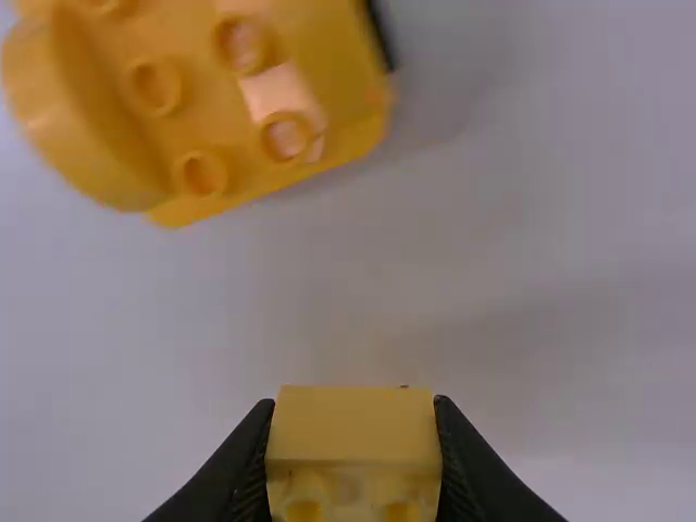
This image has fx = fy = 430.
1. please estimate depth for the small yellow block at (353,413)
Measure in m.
0.084 m.
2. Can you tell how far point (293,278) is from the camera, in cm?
10.8 cm.
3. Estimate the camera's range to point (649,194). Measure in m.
0.091 m.
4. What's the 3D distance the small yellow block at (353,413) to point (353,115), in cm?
5.5 cm.
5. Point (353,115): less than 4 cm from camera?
No.
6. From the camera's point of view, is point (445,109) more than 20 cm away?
No.
